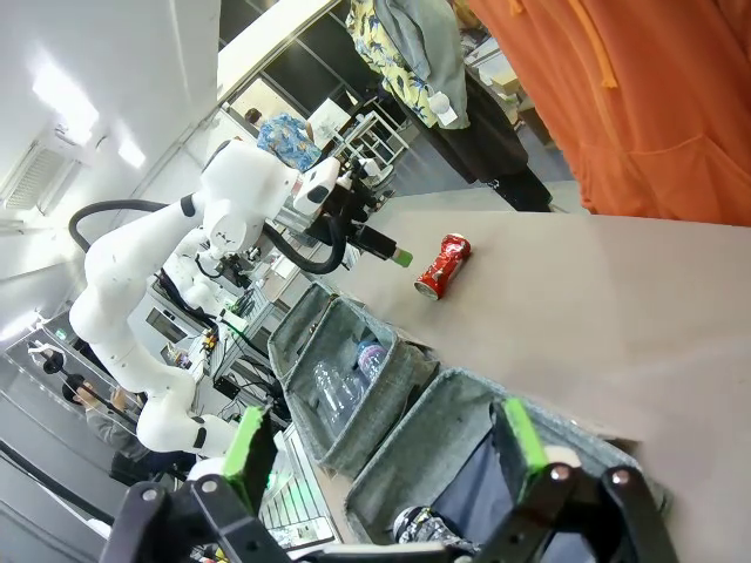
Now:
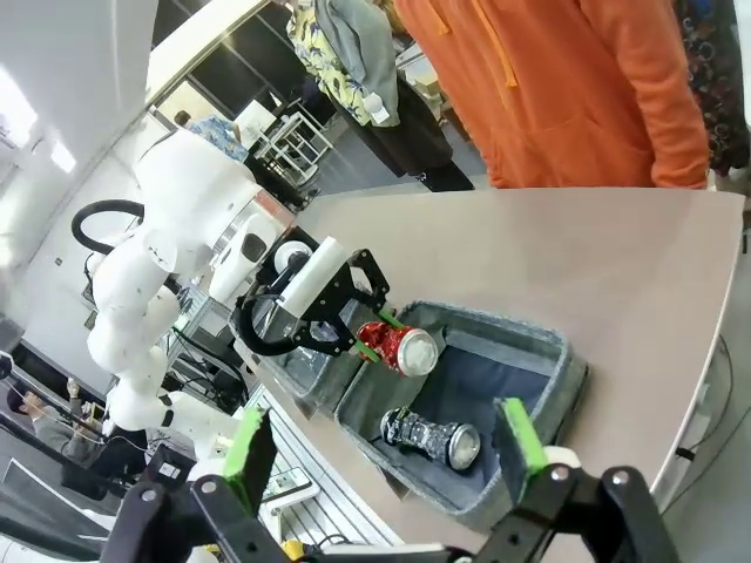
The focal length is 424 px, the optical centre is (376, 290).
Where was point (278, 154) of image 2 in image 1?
[353, 153]
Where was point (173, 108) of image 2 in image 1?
[246, 105]
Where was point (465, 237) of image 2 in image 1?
[531, 276]
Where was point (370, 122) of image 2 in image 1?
[436, 124]
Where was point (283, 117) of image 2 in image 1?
[358, 116]
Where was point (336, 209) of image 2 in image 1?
[393, 222]
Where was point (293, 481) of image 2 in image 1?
[315, 532]
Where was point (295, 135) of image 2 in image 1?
[370, 134]
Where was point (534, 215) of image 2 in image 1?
[618, 255]
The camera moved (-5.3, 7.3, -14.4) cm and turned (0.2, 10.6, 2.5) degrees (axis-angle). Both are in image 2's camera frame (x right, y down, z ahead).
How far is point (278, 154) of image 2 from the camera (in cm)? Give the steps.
Same point in image 1: (353, 153)
Lens distortion: too large to triangulate
Depth by eye: about 498.5 cm
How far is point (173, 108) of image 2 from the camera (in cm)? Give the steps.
Same point in image 1: (246, 105)
Lens distortion: too large to triangulate
Depth by eye: about 495.3 cm
